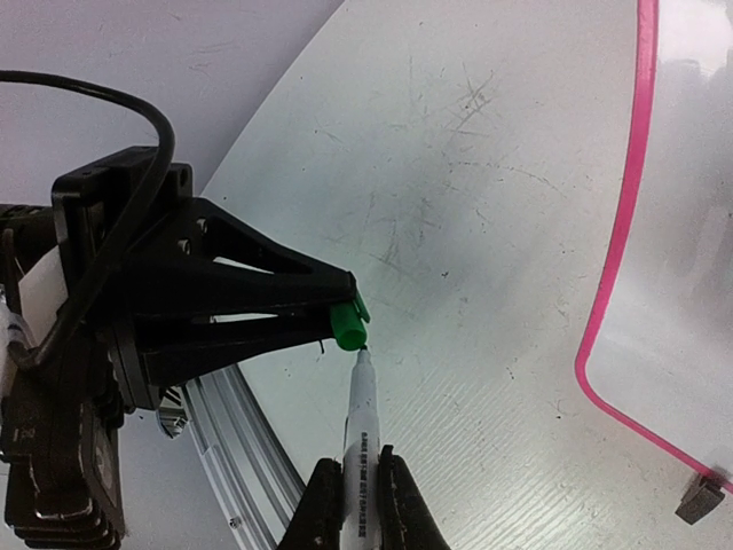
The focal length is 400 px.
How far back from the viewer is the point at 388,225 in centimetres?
32.7

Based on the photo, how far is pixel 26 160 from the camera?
0.412m

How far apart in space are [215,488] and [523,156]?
0.410 m

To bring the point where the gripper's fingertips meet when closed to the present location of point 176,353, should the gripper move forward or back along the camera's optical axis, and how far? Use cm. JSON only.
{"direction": "forward", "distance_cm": 3.8}

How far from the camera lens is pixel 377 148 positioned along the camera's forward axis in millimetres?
363

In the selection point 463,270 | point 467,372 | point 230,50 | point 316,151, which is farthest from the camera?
point 230,50

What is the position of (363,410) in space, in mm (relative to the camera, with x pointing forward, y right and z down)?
(112, 2, 40)

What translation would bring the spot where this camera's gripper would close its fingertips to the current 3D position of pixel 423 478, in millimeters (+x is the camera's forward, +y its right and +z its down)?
(148, 43, 88)

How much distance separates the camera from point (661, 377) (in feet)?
0.421

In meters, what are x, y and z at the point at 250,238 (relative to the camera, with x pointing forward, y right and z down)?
(0.159, -0.044, -0.014)

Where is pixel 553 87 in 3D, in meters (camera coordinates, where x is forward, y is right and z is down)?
(0.260, 0.154, -0.146)

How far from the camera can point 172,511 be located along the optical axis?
39.7 centimetres

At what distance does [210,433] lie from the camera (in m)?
0.376

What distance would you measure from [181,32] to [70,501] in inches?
22.31

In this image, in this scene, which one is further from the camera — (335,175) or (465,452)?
(335,175)

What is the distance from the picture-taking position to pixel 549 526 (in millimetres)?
182

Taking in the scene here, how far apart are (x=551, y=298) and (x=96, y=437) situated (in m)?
0.240

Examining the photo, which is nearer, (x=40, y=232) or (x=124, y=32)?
(x=40, y=232)

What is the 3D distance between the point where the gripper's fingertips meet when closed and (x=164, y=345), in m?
0.084

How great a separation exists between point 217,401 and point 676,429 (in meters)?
0.394

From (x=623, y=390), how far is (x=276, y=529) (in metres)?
0.290

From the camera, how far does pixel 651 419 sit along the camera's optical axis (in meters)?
0.143

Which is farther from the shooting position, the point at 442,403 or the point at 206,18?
the point at 206,18

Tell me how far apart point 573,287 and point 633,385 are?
0.087 metres

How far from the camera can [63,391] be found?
0.236ft

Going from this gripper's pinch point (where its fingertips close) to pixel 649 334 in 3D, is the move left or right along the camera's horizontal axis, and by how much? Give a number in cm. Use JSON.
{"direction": "right", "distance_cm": 11.3}

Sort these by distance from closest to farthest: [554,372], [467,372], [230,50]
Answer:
1. [554,372]
2. [467,372]
3. [230,50]
